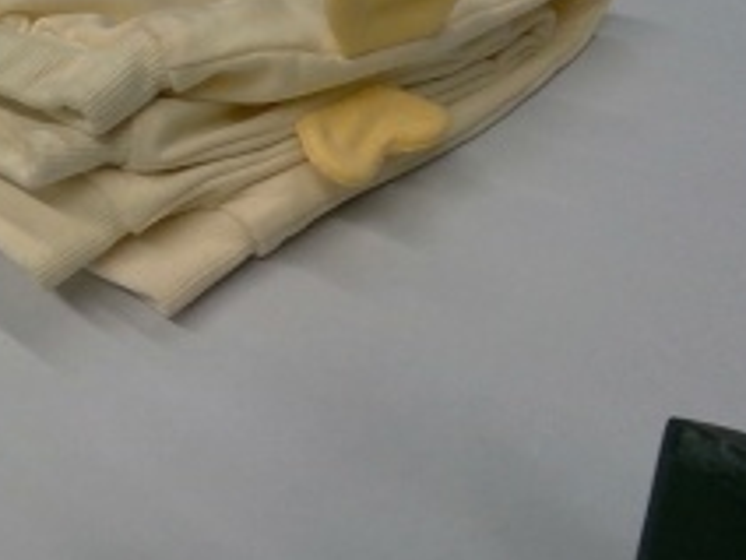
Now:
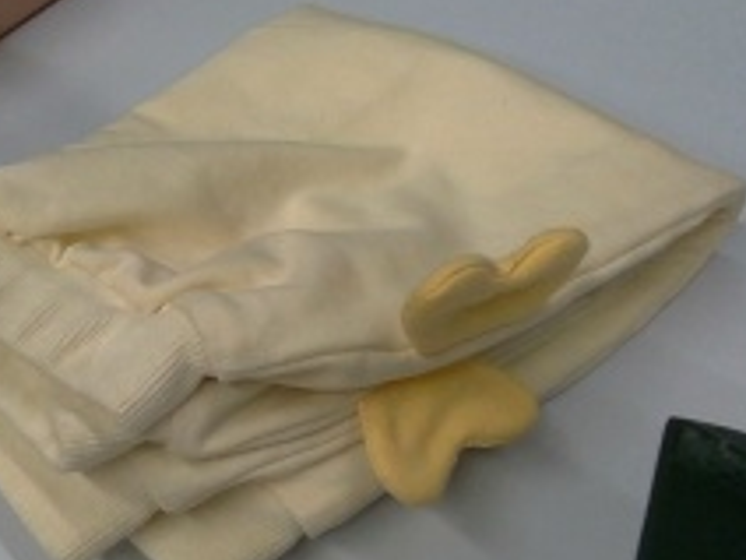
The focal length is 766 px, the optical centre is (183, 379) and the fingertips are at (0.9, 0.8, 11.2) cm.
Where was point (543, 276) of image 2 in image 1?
out of view
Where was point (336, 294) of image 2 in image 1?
[269, 12]
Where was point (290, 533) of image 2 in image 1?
[242, 241]
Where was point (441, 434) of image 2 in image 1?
[369, 138]
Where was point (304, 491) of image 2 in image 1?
[252, 202]
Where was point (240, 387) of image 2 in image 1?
[191, 102]
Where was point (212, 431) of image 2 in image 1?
[169, 142]
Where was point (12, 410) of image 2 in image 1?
out of view
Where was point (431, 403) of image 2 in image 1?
[359, 117]
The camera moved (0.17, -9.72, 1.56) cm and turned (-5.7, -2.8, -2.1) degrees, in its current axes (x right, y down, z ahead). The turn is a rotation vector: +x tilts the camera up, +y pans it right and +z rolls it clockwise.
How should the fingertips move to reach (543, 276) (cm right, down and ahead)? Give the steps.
Same point in image 1: out of view, so can't triangulate
Estimated depth: about 16.6 cm
Right of the camera = (x - centre x) * depth / focal length = (543 - 183) * 16.6 / 766 = 7.8 cm
Down from the camera = (y - centre y) * depth / focal length = (276 - 379) * 16.6 / 766 = -2.2 cm
Offset = (right, down, depth) - fingertips = (7.8, -2.2, 16.6) - (0.9, 0.8, 11.2) = (6.9, -3.0, 5.4) cm
Would the fingertips close on that exact spot? no
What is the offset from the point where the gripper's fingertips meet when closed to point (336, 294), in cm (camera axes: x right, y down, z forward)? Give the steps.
Same point in image 1: (269, 12)
Lens distortion: small
With the camera's turn undone = (269, 12) rotated by (5.7, 2.8, 2.1) degrees = (329, -86)
Shift in y = -86 - 294 = -380 px
Pixels from centre = -86 - 379 = -465 px
Depth = (focal length * move down - pixels from centre * move ahead) / shift = (766 * (-9.72) - (-465) * 1.56) / (-380) = (-7445.52 - (-725.4)) / (-380) = -6720.12 / (-380) = 17.7 cm
Right of the camera = (x - centre x) * depth / focal length = (336 - 183) * 17.7 / 766 = 3.5 cm
Down from the camera = (y - centre y) * depth / focal length = (294 - 379) * 17.7 / 766 = -2.0 cm
Offset = (right, down, depth) - fingertips = (3.5, -2.0, 17.7) - (0.9, 0.8, 11.2) = (2.6, -2.8, 6.5) cm
Would the fingertips close on that exact spot? no
